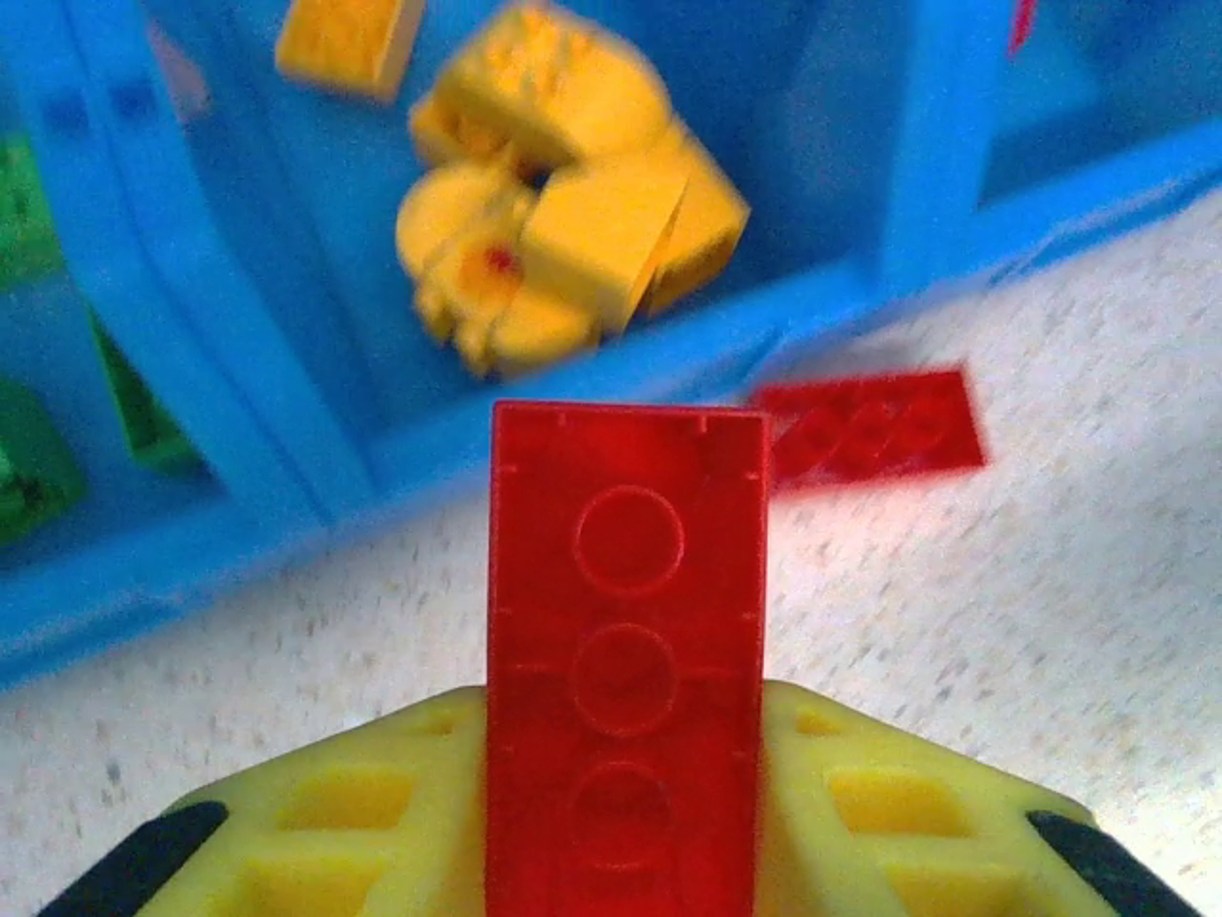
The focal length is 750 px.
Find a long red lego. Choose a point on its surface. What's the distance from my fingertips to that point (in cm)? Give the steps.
Where the fingertips would meet: at (620, 730), depth ≈ 9.3 cm
Long red lego: at (627, 650), depth ≈ 7.8 cm
Ahead = object depth − fingertip depth = 7.8 − 9.3 = -1.5 cm
Right of the fingertips ≈ 0.0 cm
Down from the fingertips ≈ -1.4 cm
Total distance = √(ahead² + right² + down²) = √((-1.5)² + 0.0² + (-1.4)²) = 2.1 cm
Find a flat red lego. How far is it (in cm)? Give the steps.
Pixel: (869, 430)
Edge pixels: (862, 376), (875, 483)
Span in pixels = √((875 − 862)² + (483 − 376)²) = 108 px
True span ≈ 3.1 cm
Distance = focal length × true span ÷ span in pixels = 750 × 3.1 ÷ 108 = 21.5 cm
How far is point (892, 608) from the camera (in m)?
0.22
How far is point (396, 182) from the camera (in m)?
0.24
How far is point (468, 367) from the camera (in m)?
0.22
